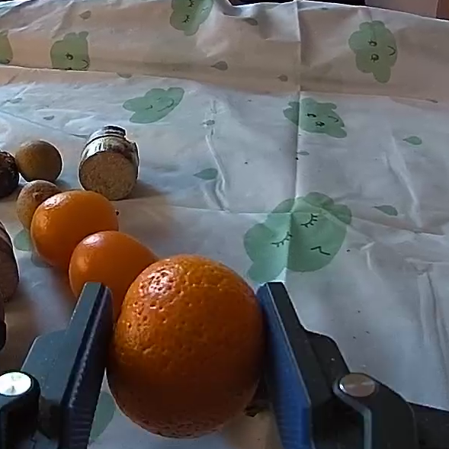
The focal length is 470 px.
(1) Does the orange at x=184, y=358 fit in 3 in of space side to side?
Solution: yep
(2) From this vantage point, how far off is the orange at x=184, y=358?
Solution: roughly 0.091 m
